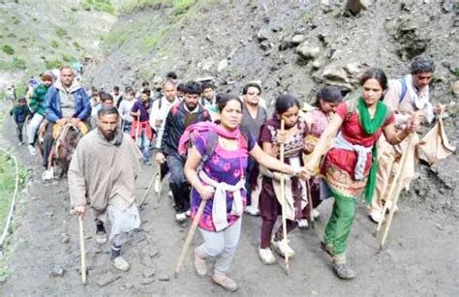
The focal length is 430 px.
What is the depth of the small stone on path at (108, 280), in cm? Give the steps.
Endpoints: (97, 285), (119, 274)
True size ≈ 29.2 cm
Apparent size = √((119 - 97)² + (285 - 274)²) = 25 px
Depth = focal length · true size / apparent size = 430 · 29.2 / 25 = 502.2 cm
